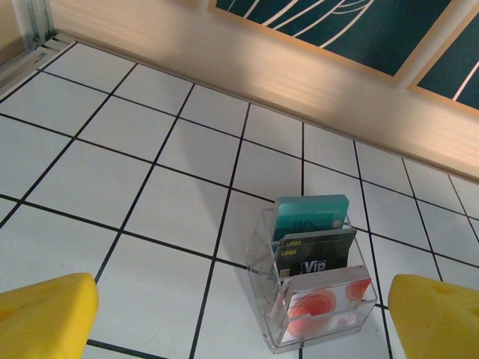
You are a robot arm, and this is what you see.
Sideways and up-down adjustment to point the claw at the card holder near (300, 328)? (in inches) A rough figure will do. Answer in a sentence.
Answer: Move 2 inches to the right and 6 inches down to align with the card holder.
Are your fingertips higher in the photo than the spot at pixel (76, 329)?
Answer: Yes.
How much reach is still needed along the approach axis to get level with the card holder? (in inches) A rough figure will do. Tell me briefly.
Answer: The card holder: 4 inches.
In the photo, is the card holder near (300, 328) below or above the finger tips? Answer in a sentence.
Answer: In the photo, the card holder near (300, 328) is below the finger tips.
